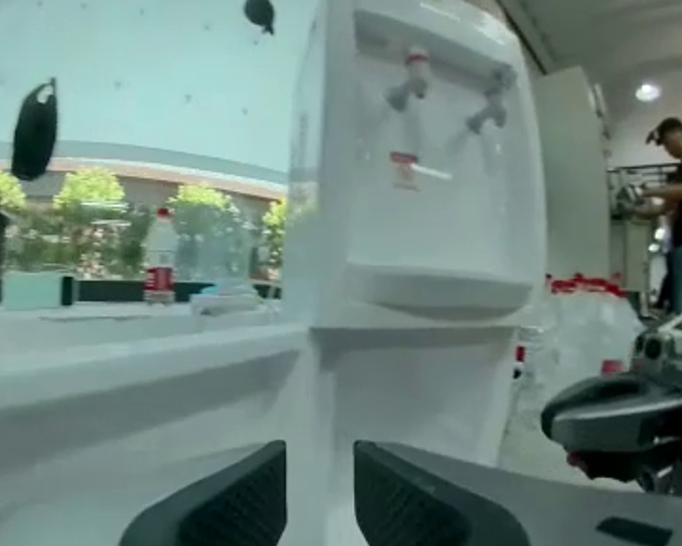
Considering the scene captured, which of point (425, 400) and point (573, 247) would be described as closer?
point (425, 400)

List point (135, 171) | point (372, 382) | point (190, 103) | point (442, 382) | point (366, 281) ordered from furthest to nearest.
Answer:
point (190, 103) > point (135, 171) > point (442, 382) > point (372, 382) > point (366, 281)

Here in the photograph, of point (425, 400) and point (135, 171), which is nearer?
point (425, 400)

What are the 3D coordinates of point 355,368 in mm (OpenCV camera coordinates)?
(16, 100, 287)

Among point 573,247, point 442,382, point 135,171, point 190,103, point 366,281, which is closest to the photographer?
point 366,281

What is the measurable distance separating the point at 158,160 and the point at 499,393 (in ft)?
3.019

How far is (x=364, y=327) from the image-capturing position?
0.808 ft

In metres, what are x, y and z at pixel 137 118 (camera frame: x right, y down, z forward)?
(-0.541, -0.442, 0.634)

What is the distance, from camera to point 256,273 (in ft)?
2.834

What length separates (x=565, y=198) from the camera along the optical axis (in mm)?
1432

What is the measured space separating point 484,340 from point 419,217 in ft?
0.590

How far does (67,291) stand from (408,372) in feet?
2.049

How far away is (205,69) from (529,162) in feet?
2.996

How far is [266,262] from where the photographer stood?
0.884 m

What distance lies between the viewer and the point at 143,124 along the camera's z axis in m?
0.645

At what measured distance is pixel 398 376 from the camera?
1.008 feet

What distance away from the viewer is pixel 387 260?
28.6 cm

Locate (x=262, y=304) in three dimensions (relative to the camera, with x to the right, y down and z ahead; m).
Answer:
(-0.158, 0.062, 0.558)

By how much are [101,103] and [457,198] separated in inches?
34.96

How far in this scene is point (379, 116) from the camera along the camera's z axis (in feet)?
0.982

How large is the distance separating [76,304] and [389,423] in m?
0.640

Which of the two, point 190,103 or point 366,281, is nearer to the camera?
point 366,281

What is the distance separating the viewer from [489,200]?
0.341 meters
